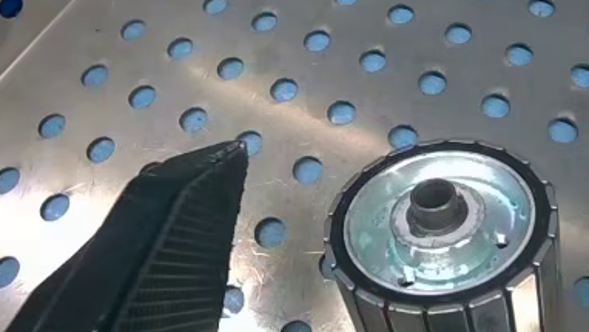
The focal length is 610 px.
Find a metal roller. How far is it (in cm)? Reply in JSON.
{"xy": [441, 233], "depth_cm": 10.8}
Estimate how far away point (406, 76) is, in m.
0.161
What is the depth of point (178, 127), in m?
0.159
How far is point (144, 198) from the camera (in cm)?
7.7
